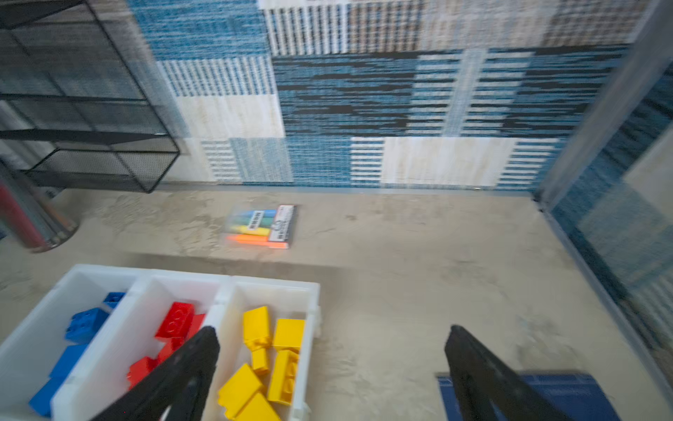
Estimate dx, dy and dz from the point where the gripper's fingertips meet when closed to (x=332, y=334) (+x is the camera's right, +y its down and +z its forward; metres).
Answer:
(0.000, 0.118, 0.240)

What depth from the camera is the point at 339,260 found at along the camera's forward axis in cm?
41.5

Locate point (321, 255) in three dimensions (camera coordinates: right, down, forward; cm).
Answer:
(-2.1, 8.1, 42.4)

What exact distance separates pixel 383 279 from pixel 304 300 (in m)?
0.14

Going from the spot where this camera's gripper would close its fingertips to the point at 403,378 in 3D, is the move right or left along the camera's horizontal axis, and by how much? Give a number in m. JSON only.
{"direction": "right", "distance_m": 0.090}

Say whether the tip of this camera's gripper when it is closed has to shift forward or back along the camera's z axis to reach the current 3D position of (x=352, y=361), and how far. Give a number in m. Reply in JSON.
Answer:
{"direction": "forward", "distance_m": 0.218}

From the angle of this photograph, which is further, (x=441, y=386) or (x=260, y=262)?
(x=260, y=262)

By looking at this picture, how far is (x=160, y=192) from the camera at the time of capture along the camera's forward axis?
1.873ft

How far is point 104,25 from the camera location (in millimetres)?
401

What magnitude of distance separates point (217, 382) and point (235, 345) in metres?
0.04

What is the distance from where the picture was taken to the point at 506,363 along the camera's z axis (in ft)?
0.99

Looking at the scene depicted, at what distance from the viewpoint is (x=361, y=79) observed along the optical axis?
0.42 meters

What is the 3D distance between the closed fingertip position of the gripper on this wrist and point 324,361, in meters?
0.26

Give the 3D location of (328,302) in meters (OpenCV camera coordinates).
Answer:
(-0.007, 0.138, 0.366)

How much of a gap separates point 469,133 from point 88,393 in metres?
0.64

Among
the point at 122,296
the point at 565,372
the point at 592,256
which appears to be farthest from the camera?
the point at 592,256

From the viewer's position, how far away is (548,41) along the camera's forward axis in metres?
0.35

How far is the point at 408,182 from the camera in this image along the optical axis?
0.55 meters

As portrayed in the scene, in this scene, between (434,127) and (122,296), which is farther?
(434,127)

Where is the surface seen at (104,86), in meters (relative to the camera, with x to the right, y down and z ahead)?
(-0.449, -0.222, 0.465)

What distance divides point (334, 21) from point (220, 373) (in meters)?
0.48

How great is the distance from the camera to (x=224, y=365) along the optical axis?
28.8 cm

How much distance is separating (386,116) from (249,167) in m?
0.33

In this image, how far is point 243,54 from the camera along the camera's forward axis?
1.340 ft

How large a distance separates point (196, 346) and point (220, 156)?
21.28 inches

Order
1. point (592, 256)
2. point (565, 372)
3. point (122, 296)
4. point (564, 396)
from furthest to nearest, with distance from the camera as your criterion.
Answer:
point (592, 256) > point (122, 296) > point (565, 372) > point (564, 396)

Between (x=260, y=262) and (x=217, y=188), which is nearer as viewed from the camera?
(x=260, y=262)
